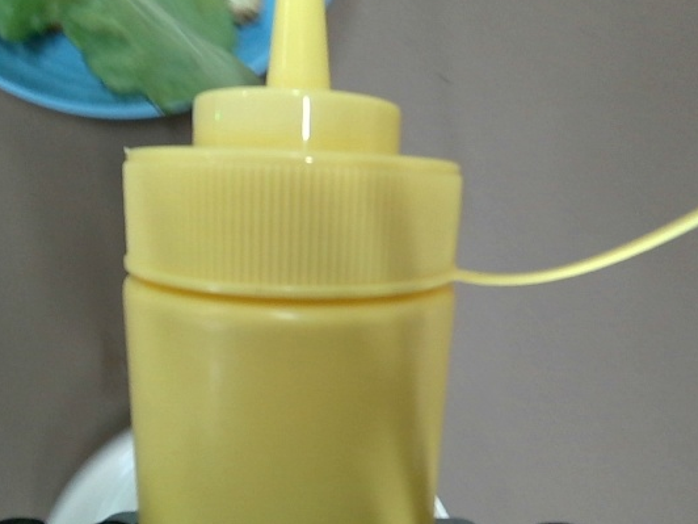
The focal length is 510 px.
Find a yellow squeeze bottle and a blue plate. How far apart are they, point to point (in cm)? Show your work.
Yellow squeeze bottle: at (291, 244), depth ≈ 6.5 cm
Blue plate: at (43, 71), depth ≈ 21.4 cm
Difference across the image ≈ 14.8 cm
Depth difference = 21.4 - 6.5 = 14.9 cm
Distance = √(difference across the image² + depth difference²) = √(14.8² + 14.9²) = 21.0 cm
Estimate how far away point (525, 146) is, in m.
0.24
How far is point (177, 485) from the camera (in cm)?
7.7
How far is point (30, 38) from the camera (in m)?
0.21
